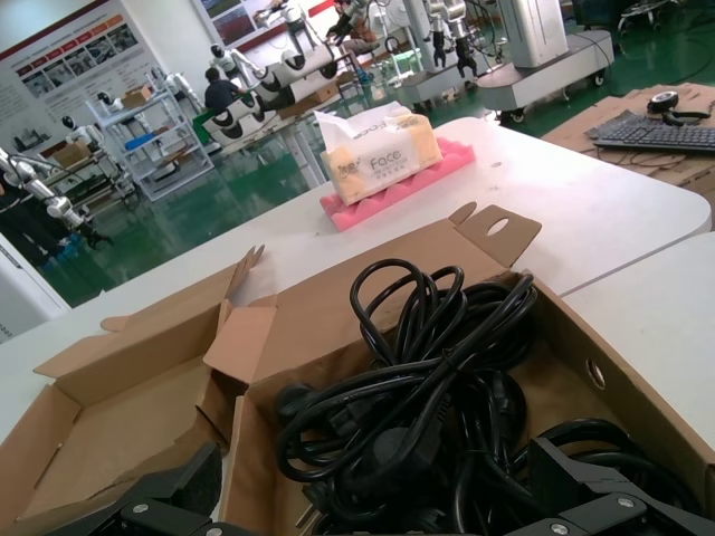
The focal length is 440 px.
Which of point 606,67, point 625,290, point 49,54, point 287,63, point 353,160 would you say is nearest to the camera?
point 625,290

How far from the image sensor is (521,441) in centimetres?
27.1

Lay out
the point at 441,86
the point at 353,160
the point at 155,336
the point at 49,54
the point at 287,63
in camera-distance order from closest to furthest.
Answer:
the point at 155,336 → the point at 353,160 → the point at 287,63 → the point at 441,86 → the point at 49,54

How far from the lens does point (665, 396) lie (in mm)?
252

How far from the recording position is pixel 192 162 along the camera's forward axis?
5784 mm

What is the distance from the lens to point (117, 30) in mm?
5381

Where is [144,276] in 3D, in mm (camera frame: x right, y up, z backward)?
(-447, -13, -905)

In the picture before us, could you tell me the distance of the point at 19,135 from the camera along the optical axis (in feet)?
17.947

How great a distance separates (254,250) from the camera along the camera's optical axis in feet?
2.167

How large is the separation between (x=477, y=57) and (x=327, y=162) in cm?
249.6

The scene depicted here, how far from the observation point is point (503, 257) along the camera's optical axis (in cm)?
36.5

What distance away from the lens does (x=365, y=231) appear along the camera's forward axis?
2.040 ft

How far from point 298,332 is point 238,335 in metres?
0.065

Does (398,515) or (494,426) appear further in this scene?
(494,426)

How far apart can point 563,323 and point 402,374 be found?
0.111 m

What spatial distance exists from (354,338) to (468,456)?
15.1 centimetres

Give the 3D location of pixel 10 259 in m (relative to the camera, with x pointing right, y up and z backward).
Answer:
(-1.728, 0.051, -2.142)

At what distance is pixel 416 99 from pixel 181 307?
3.409 m

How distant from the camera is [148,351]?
1.695 feet

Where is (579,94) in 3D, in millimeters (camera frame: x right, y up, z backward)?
(1267, 1014, -2503)

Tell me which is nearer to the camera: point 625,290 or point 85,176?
point 625,290

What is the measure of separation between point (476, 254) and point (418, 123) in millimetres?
287
